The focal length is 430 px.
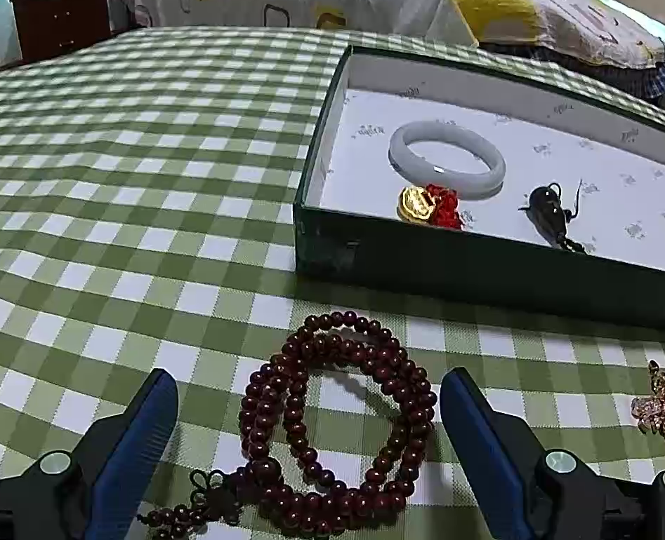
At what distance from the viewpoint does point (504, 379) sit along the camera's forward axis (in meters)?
0.14

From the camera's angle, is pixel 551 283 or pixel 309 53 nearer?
pixel 551 283

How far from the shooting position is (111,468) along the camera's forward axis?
0.07 meters

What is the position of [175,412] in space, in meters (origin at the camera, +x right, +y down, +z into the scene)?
(-0.045, 0.041, 0.114)

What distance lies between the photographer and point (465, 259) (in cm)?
15.0

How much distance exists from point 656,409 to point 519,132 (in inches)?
8.70

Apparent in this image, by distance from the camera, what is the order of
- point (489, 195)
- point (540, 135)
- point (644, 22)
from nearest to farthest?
1. point (489, 195)
2. point (540, 135)
3. point (644, 22)

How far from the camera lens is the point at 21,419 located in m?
0.11

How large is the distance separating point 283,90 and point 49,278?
0.22 metres

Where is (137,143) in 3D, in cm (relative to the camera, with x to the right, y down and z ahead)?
(-11.7, -7.7, 23.5)

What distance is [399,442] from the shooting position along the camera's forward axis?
0.12 metres

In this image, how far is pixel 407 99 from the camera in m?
0.30

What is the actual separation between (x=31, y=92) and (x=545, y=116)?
1.475ft

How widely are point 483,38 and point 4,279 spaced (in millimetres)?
629

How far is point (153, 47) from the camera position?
37.4 centimetres

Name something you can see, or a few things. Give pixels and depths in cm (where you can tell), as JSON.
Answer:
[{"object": "dark pendant", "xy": [548, 212], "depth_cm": 20.1}, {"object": "white bangle", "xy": [448, 149]}, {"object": "dark red bead necklace", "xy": [338, 423]}]

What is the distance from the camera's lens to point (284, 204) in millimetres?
204

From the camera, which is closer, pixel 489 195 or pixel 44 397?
pixel 44 397
